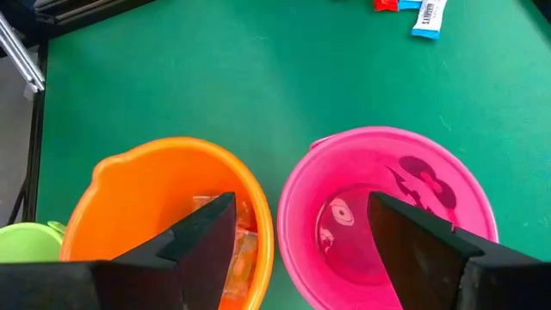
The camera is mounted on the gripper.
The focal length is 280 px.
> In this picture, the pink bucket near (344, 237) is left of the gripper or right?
right
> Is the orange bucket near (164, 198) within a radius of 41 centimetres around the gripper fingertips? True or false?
true
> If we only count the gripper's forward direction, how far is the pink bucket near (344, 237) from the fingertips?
16.0 centimetres
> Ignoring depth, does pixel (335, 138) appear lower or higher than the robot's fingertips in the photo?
higher
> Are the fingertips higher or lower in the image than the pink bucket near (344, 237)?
higher
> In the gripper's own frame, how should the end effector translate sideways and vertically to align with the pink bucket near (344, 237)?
right by 6.0 centimetres, down by 13.5 centimetres
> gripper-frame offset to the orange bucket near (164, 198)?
left by 13.0 centimetres, down by 8.6 centimetres, forward by 15.7 centimetres
